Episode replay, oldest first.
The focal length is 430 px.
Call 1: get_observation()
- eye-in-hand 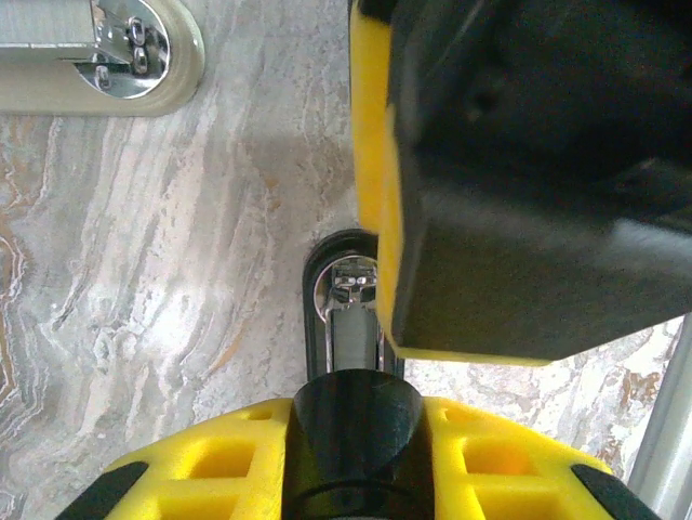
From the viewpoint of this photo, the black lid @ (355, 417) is 72 mm away.
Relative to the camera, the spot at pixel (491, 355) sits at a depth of 77 mm.
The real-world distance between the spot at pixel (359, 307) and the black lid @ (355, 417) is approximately 72 mm.
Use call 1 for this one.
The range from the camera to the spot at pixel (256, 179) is 142 mm.
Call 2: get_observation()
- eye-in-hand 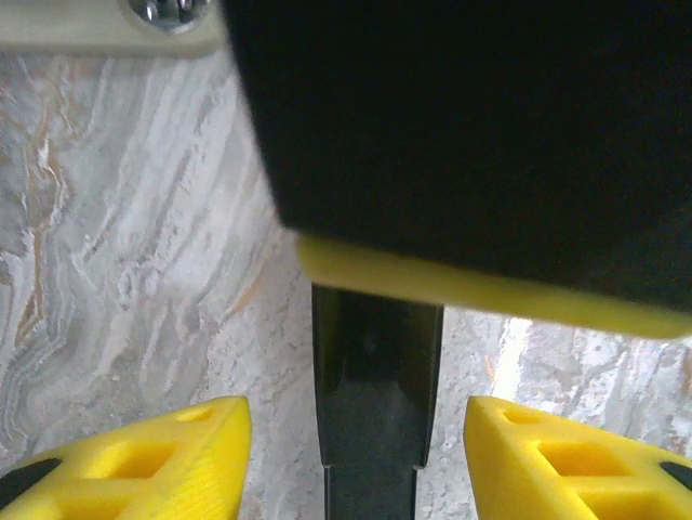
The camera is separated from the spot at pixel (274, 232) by 151 mm.
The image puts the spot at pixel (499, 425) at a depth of 74 mm.
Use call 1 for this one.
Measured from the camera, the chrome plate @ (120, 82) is 123 mm away.
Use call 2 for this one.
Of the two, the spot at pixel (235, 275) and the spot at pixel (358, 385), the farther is the spot at pixel (235, 275).
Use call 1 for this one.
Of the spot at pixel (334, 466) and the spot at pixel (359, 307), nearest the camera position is the spot at pixel (334, 466).
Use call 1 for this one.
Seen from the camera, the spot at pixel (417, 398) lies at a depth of 81 mm.
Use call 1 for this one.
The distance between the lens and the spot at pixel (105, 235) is 142 mm.
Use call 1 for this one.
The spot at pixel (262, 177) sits 142 mm from the camera.
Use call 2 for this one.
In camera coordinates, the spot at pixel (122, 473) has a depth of 70 mm.
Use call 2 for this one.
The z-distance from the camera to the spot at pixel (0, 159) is 150 mm.
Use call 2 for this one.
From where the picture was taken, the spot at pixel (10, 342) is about 157 mm away.
